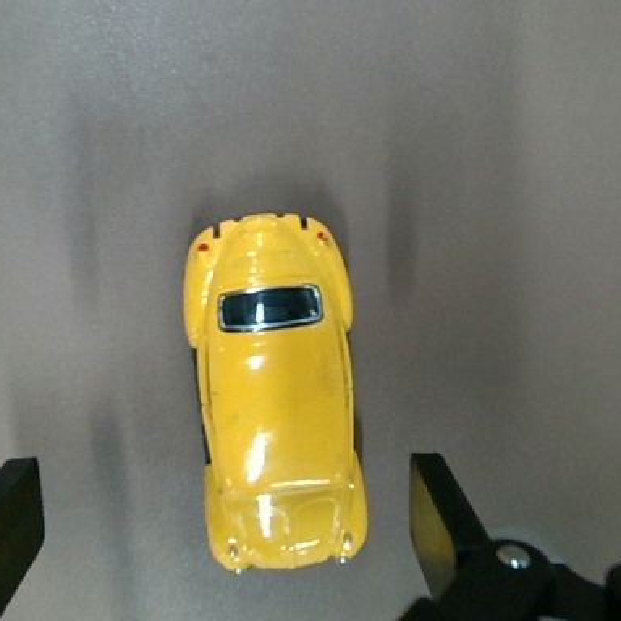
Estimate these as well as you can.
Operator: Along the approach direction, how far is the yellow beetle car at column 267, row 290 past the fingertips (inches)? Tell me briefly.
Robot: I'd say 0.3 inches.
Operator: how much sideways and how much vertical for the gripper to target the yellow beetle car
(Unit: inches) Tell me briefly.
Robot: Go 0.4 inches right and 1.8 inches up.
